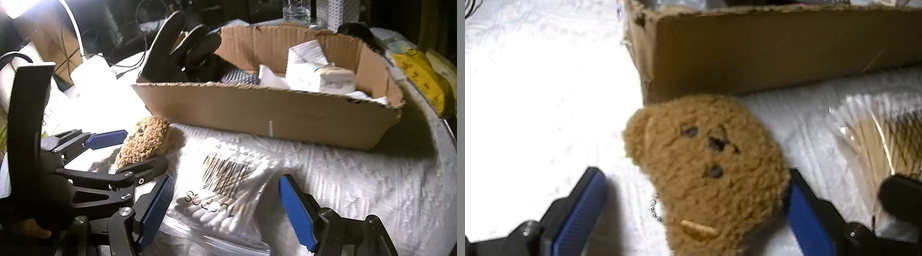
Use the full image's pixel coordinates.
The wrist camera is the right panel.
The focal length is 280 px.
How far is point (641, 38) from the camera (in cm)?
9.9
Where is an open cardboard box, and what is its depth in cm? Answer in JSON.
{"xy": [783, 44], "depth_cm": 11.3}
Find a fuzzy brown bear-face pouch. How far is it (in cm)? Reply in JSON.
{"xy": [710, 180], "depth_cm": 9.3}
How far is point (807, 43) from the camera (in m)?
0.117
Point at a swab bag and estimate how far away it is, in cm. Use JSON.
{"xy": [887, 135], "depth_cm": 10.4}
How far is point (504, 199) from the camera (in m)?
0.107
